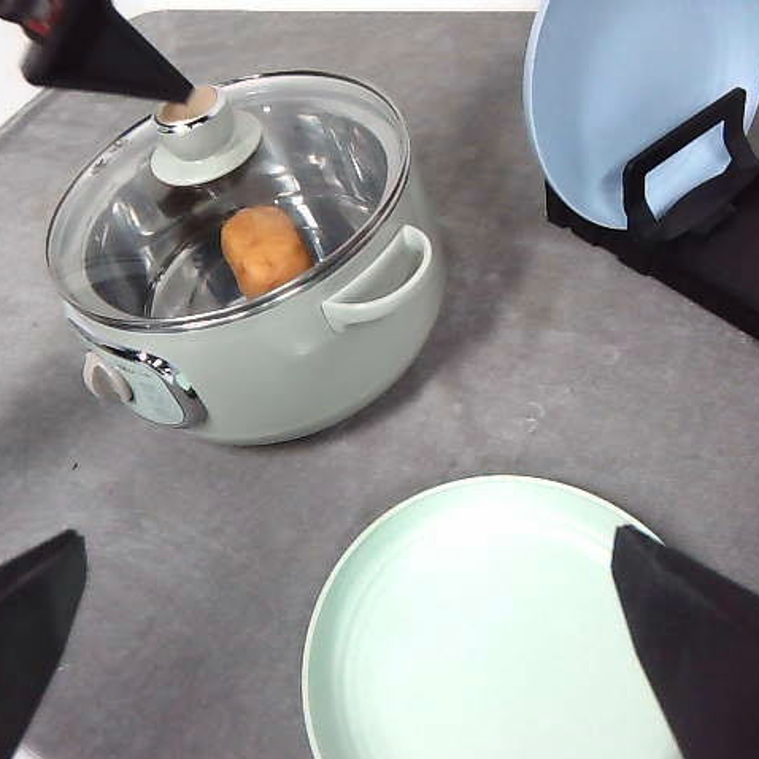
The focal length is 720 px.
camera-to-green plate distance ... 37 cm.
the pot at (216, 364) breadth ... 23 cm.
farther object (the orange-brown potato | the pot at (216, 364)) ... The orange-brown potato.
